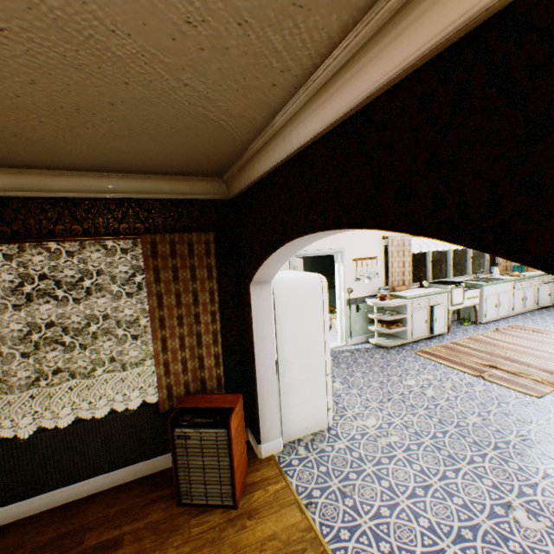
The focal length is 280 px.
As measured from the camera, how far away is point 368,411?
13.0 feet

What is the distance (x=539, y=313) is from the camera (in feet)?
26.9

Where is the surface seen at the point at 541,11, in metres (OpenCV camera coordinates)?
(0.62, -0.62, 0.65)

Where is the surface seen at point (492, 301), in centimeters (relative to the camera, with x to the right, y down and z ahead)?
(590, 68, 760)

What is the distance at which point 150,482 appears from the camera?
2.96 metres

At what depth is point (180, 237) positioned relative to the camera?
9.60 feet

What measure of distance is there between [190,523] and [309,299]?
8.05 feet

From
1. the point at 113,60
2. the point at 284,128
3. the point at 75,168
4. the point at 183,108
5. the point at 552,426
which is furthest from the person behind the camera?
the point at 552,426

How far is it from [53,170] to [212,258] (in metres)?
1.59

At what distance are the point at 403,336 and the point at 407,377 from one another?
1763 mm

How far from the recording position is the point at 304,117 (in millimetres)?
1514

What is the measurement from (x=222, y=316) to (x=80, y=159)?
2.00 meters

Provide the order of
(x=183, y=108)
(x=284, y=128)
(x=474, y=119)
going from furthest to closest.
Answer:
1. (x=284, y=128)
2. (x=183, y=108)
3. (x=474, y=119)

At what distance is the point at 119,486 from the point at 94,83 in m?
3.61

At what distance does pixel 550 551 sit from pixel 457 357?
12.4ft

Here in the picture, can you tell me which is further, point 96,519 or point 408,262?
point 408,262

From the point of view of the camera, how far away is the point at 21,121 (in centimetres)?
157

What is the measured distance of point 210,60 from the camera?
45.6 inches

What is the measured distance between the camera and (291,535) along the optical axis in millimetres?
2328

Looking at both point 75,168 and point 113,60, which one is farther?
point 75,168

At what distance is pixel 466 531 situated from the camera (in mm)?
2279

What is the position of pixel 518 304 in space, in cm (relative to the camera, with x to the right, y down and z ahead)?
(711, 80, 814)

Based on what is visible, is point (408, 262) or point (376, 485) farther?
point (408, 262)
